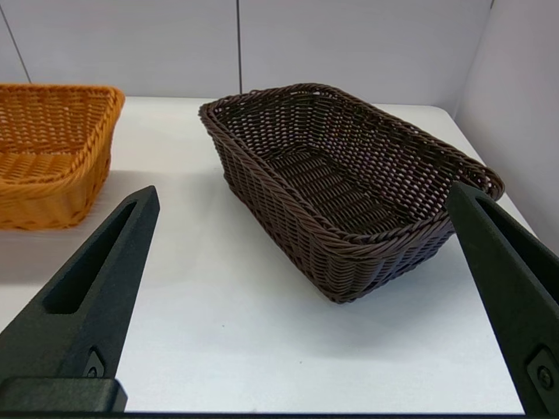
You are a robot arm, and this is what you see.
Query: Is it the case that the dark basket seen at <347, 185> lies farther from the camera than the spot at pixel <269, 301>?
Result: Yep.
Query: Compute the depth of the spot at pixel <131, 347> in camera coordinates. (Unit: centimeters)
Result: 29.1 cm.
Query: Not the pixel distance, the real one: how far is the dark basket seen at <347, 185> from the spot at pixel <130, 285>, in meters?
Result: 0.384 m.
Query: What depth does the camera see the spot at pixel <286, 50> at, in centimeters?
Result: 61.1 cm.
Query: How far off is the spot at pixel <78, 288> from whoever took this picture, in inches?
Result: 3.3 in.
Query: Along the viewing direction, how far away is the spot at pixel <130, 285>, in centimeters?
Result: 9.6 cm.
